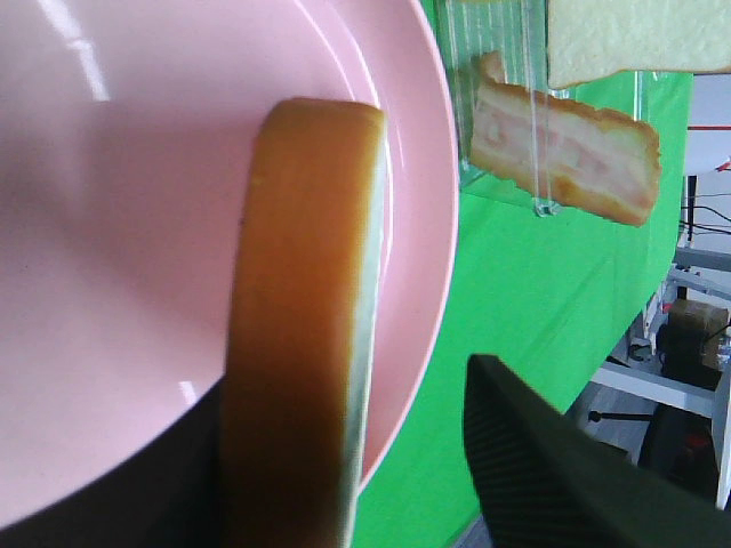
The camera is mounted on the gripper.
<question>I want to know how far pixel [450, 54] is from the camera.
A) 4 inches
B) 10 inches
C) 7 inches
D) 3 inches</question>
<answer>B) 10 inches</answer>
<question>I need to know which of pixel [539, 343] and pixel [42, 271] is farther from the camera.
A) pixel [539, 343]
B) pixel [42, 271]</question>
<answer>A) pixel [539, 343]</answer>
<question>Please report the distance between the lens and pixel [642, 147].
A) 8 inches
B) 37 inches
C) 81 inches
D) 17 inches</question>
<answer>A) 8 inches</answer>
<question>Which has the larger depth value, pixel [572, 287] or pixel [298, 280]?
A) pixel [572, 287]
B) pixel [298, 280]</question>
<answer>A) pixel [572, 287]</answer>
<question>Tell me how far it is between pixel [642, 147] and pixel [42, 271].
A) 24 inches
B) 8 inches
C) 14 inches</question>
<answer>B) 8 inches</answer>
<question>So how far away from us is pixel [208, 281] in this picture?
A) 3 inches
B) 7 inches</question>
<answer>B) 7 inches</answer>
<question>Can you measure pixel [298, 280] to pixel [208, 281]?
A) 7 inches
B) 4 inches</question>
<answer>B) 4 inches</answer>
